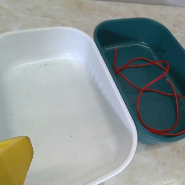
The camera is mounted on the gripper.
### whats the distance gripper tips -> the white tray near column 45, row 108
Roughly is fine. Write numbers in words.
Twenty-two centimetres.

